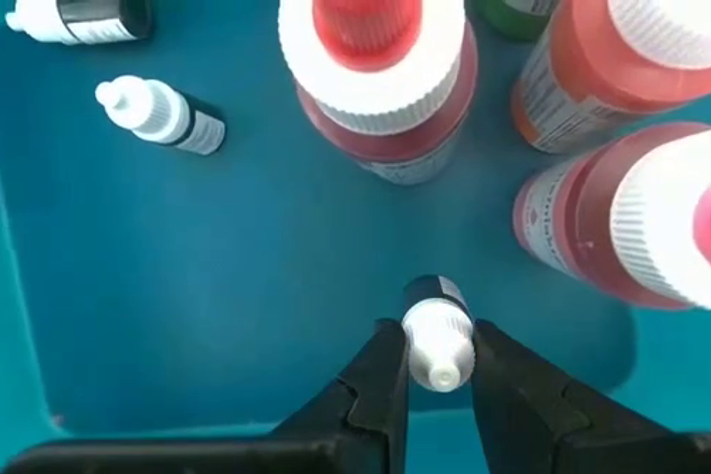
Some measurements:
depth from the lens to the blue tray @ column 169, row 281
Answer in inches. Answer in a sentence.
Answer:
Relative to the camera, the blue tray @ column 169, row 281 sits at a depth of 7.1 in.
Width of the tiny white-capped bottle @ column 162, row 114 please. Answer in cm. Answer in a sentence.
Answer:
To grasp the tiny white-capped bottle @ column 162, row 114, the gripper must open about 1.7 cm.
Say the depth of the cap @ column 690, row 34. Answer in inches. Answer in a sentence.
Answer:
Looking through the camera, the cap @ column 690, row 34 is about 2.5 in away.
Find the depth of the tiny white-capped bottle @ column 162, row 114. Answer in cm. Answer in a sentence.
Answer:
The tiny white-capped bottle @ column 162, row 114 has a depth from the camera of 13.3 cm.
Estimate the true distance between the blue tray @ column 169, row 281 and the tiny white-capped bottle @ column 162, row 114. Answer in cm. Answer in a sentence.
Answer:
A straight line from the blue tray @ column 169, row 281 to the tiny white-capped bottle @ column 162, row 114 would be 7.2 cm long.
